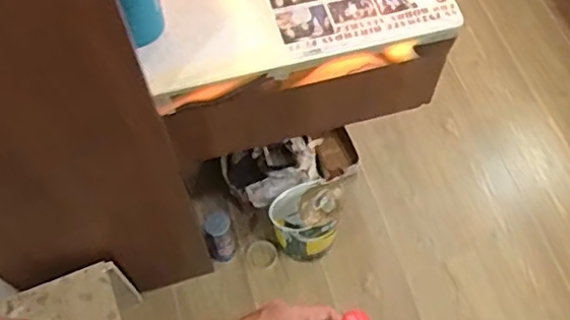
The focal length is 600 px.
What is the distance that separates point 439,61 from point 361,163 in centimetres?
68.7

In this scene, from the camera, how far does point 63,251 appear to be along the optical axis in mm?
1250

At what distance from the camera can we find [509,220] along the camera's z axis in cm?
162.9

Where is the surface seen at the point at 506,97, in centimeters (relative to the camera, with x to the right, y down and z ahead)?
(68.6, -19.5, 186.0)

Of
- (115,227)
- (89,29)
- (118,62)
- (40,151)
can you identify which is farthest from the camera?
(115,227)

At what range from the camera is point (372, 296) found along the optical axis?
5.182ft

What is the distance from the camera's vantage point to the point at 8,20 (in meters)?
0.77

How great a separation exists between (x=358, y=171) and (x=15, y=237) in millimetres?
897

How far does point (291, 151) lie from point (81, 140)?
0.67m

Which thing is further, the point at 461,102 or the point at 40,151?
the point at 461,102

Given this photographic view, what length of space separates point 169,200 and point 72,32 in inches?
19.81

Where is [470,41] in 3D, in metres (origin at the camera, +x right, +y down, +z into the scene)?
(0.599, -0.383, 1.936)

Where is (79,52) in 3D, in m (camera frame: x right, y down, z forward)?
(-0.297, -0.156, 0.874)

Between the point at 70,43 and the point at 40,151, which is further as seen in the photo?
the point at 40,151

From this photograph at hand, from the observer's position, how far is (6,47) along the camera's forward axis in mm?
808

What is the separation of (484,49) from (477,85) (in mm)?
156

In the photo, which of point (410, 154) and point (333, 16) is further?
point (410, 154)

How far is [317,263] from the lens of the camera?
1610 millimetres

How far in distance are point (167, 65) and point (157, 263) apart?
2.083ft

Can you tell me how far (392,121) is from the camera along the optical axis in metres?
1.74

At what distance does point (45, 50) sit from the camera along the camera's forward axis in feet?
2.77

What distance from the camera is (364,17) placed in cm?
97.4

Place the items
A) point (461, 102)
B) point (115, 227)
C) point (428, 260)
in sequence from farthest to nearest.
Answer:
point (461, 102), point (428, 260), point (115, 227)
